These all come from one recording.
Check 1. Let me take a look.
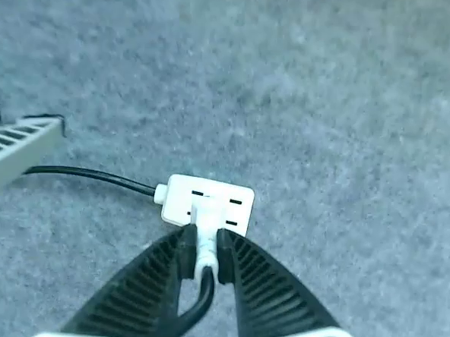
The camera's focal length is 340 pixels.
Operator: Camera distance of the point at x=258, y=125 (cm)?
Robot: 20.4
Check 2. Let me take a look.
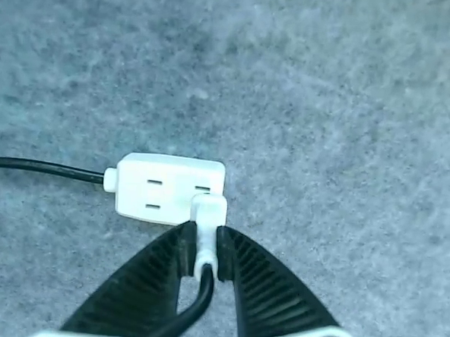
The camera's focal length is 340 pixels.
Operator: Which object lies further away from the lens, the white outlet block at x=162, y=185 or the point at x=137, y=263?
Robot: white outlet block at x=162, y=185
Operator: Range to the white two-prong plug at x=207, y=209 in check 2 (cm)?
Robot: 14.2
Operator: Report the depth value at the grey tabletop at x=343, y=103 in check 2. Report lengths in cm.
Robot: 15.8
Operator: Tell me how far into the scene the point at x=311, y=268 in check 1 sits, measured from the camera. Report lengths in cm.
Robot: 20.1
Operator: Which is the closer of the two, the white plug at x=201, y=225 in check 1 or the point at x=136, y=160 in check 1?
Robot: white plug at x=201, y=225 in check 1
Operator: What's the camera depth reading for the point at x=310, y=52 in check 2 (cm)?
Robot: 15.3
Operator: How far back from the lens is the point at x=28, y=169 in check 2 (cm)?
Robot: 17.3
